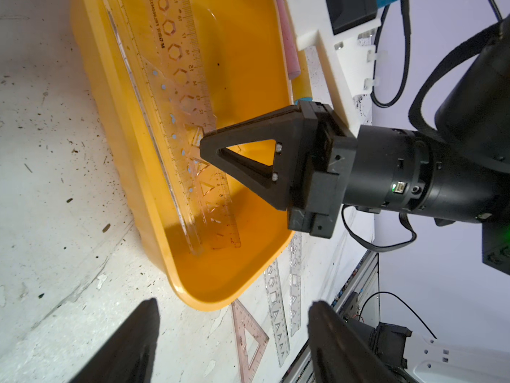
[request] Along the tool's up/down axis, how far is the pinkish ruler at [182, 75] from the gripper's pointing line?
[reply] Up: 6.6 cm.
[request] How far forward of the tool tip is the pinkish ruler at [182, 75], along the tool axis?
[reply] About 16.0 cm.
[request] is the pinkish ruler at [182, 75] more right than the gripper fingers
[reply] No.
